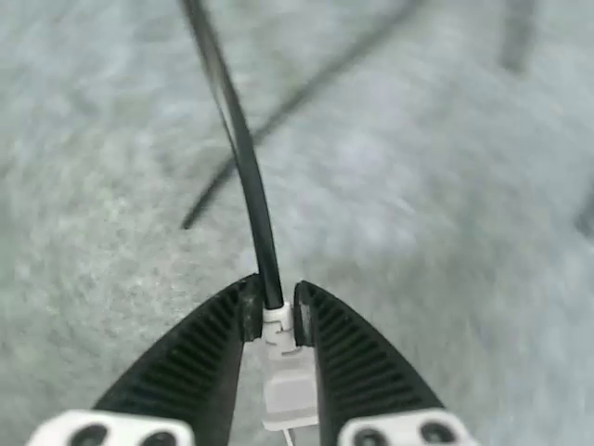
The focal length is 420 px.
Of the white plug @ (283, 373) and the spot at pixel (212, 281), the one in front from the camera's view is the white plug @ (283, 373).
The spot at pixel (182, 290) has a depth from the camera of 0.179 metres.
Of the spot at pixel (68, 283) and the spot at pixel (295, 87), the one farther from the camera is the spot at pixel (68, 283).
